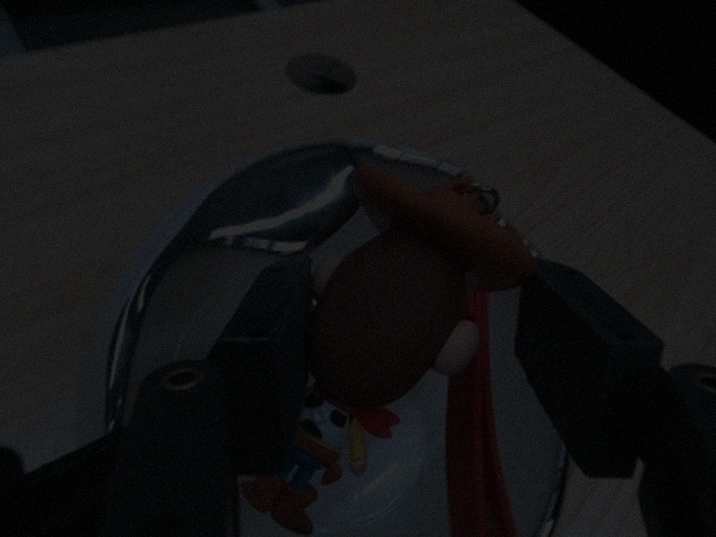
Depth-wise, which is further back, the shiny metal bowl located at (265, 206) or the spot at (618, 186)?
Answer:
spot at (618, 186)
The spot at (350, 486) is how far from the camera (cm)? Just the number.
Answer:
17.9
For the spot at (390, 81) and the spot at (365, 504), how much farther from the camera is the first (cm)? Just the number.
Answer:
17.2
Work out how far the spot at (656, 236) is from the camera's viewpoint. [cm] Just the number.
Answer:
30.3
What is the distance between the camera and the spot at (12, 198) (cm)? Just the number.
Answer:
23.7
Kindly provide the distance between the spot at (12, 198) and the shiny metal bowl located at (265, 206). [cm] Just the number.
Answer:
19.9
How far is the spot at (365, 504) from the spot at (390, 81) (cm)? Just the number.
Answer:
28.1
